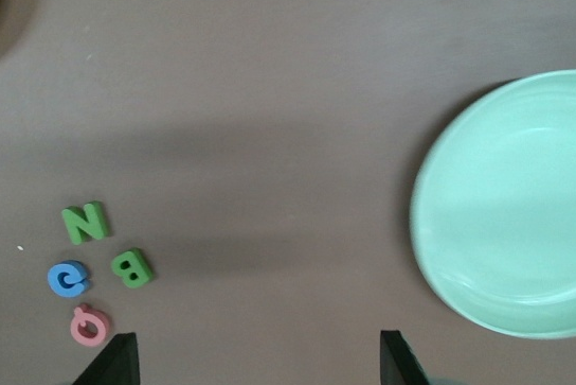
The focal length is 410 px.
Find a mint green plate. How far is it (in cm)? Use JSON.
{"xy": [518, 200], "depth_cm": 31.1}
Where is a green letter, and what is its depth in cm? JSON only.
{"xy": [85, 224], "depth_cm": 33.3}
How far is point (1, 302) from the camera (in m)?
0.36
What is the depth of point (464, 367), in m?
0.35
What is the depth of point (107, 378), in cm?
12.2
